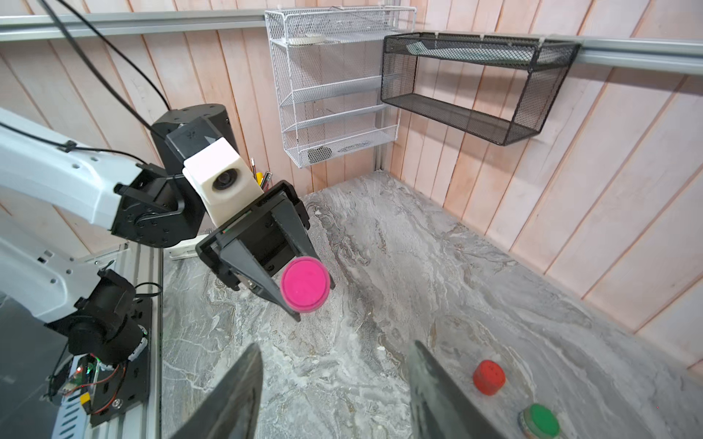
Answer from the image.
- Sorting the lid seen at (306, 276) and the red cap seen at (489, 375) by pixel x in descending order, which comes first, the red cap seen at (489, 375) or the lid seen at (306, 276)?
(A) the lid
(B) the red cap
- B
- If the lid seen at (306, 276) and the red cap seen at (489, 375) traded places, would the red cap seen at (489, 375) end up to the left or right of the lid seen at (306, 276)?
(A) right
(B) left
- B
